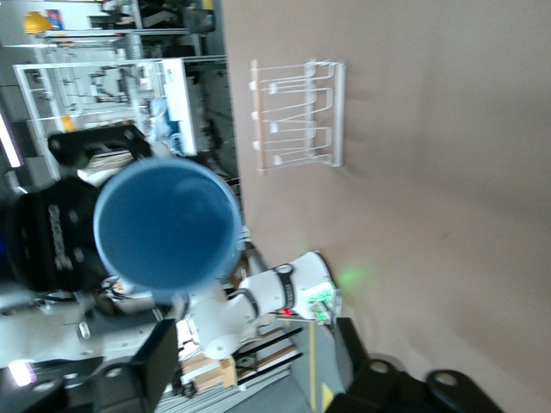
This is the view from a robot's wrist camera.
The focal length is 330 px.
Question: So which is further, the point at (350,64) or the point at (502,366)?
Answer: point at (350,64)

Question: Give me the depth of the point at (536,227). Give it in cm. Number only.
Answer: 44.3

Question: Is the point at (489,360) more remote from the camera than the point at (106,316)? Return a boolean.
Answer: True

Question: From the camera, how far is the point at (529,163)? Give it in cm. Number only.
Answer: 43.5

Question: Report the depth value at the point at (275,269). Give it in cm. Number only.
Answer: 103.0

